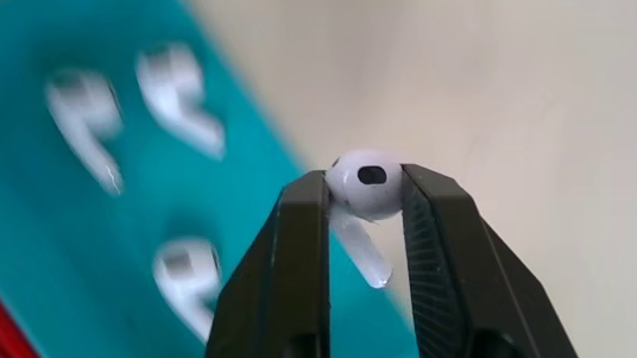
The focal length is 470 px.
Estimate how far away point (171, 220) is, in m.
0.153
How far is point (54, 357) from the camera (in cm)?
14.4
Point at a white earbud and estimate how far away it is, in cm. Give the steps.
Position in the image: (185, 265)
Opposite edges: (187, 238), (187, 325)
Span in pixels = 325 - 238 = 87 px
Actual span ~ 2.7 cm
Distance = focal length * actual span / span in pixels = 470 * 2.7 / 87 = 14.6 cm
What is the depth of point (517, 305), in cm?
6.3
